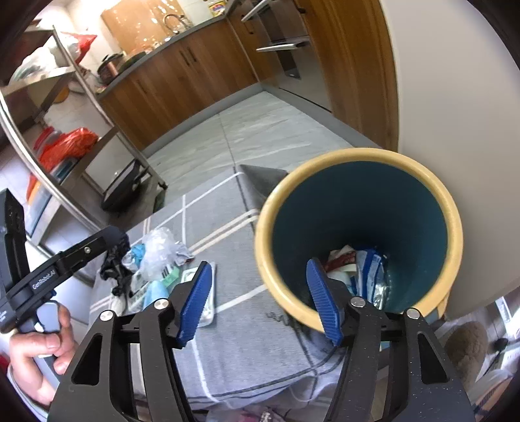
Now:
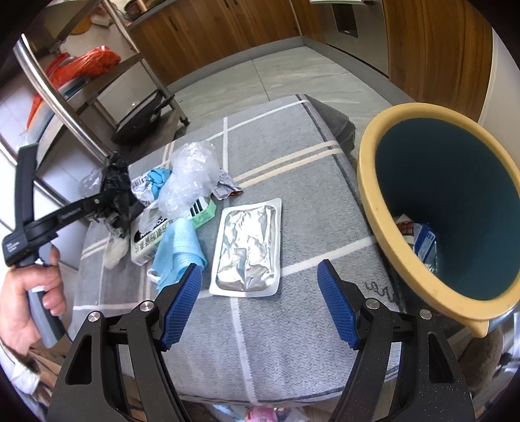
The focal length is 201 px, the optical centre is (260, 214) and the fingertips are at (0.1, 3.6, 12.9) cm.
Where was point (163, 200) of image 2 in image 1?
[143, 269]
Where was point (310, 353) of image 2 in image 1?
[236, 360]
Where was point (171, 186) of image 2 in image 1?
[146, 260]
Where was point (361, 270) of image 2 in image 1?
[263, 305]
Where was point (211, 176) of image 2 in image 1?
[171, 250]
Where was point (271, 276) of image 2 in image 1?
[209, 313]
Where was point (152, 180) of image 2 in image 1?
[135, 255]
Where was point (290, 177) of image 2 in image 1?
[222, 244]
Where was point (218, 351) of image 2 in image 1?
[185, 363]
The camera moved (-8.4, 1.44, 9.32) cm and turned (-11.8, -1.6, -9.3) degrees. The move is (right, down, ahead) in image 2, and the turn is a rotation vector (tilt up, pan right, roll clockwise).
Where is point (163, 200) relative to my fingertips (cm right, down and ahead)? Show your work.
In image 1: (143, 269)
Lens distortion: too large to triangulate
Estimated depth ≈ 19.1 cm
Right of the camera ≈ -10.0 cm
Down from the camera ≈ -1.4 cm
Offset = (right, down, depth) − fingertips = (-10.0, -1.4, 19.1) − (0.1, 3.6, 12.9) = (-10.1, -5.0, 6.2) cm
Between the fingers? no
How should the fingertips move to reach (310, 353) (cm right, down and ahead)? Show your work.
In image 1: (236, 360)
Lens distortion: too large to triangulate
Estimated depth ≈ 12.3 cm
Right of the camera ≈ 3.9 cm
Down from the camera ≈ 10.7 cm
Offset = (right, down, depth) − fingertips = (3.9, 10.7, 12.3) − (0.1, 3.6, 12.9) = (3.8, 7.1, -0.6) cm
Between the fingers? no
